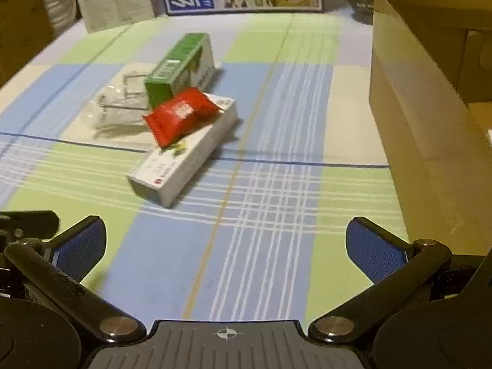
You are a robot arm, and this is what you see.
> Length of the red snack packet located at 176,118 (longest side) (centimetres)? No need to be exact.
Around 6 centimetres, longest side.
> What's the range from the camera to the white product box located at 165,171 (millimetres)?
Roughly 294 millimetres from the viewpoint.
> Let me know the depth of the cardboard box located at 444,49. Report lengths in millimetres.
The depth is 308 millimetres.
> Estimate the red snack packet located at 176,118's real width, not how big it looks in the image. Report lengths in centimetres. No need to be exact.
My estimate is 4 centimetres.
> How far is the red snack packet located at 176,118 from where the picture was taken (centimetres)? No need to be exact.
It's about 32 centimetres away.
